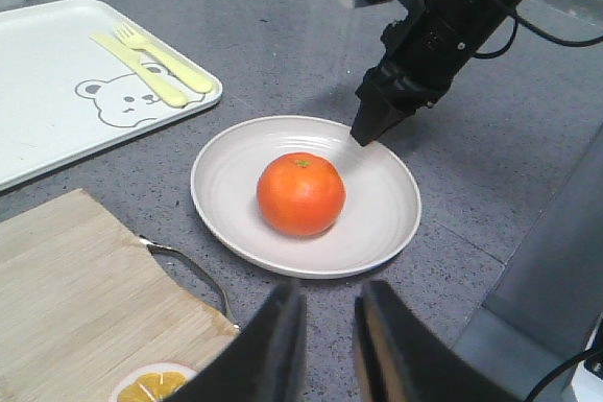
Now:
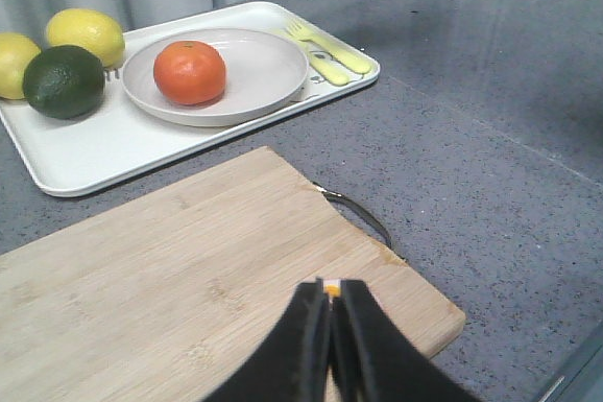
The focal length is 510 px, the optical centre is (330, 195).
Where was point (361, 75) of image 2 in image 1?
[202, 95]
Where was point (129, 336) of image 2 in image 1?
out of view
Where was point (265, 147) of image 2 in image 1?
[79, 190]
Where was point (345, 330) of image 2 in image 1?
on the gripper
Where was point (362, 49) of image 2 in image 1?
[203, 64]
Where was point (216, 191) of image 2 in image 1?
[10, 253]
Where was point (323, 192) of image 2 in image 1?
[149, 246]
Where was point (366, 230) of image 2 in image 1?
[199, 290]
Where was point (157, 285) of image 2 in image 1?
out of view
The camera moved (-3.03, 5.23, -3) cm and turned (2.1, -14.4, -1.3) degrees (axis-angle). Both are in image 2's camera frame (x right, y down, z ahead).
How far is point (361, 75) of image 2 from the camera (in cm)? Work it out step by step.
Same point in image 1: (202, 95)
Lens distortion: small
Without the rotation = (202, 95) rotated by (-2.1, 14.4, 1.3) degrees = (335, 116)
Disparity in y = 116 - 75 = 41 px
Pixels from centre = 116 - 195 = -79 px
Depth = (focal length · move down - pixels from centre · move ahead) / disparity = (510 · 5.23 - (-79) · (-3)) / 41 = (2667.3 - 237) / 41 = 2430.3 / 41 = 59.3 cm
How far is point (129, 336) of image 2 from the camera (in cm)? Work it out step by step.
Same point in image 1: out of view, so can't triangulate
Depth by eye ≈ 31.8 cm
